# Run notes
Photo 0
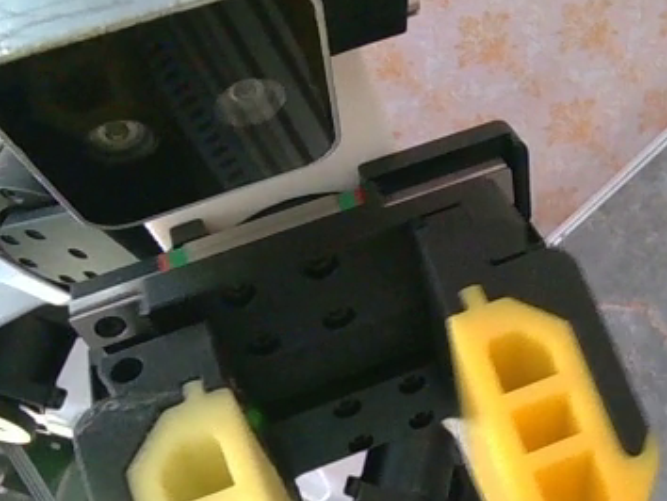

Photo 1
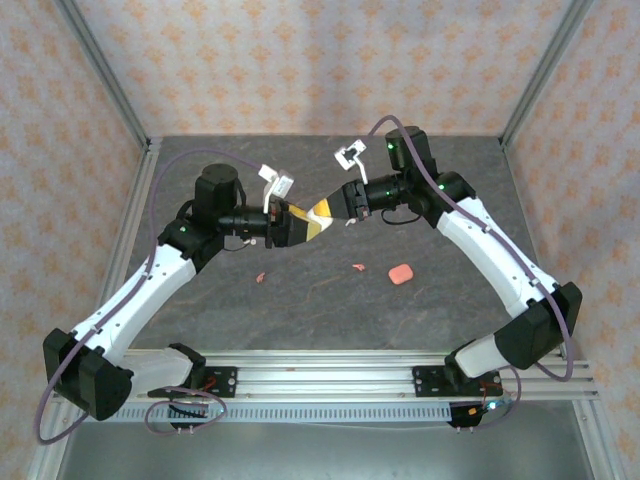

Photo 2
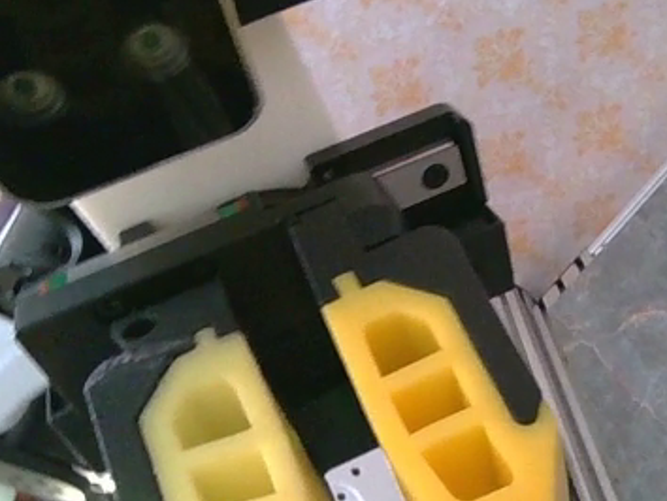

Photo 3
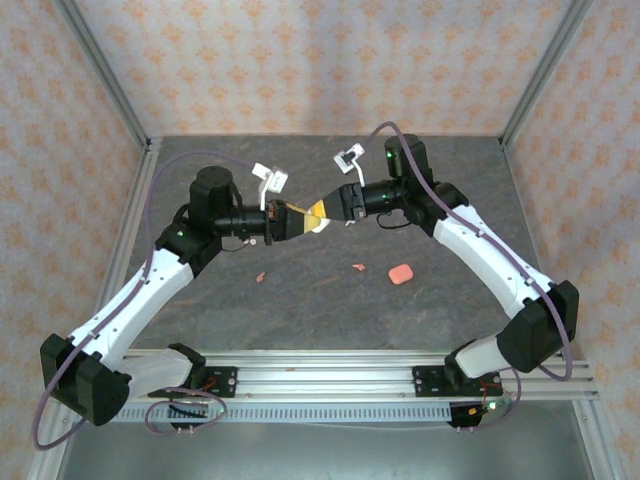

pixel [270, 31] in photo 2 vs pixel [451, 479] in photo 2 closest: pixel [451, 479] in photo 2
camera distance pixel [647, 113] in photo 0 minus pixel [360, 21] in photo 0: 59.2 cm
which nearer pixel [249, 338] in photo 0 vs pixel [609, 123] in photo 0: pixel [249, 338] in photo 0
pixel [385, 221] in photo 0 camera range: 13.8 cm
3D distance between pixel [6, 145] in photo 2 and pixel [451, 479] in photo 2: 8.0 cm
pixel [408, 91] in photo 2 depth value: 67.7 cm
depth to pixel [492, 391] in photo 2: 10.9 cm
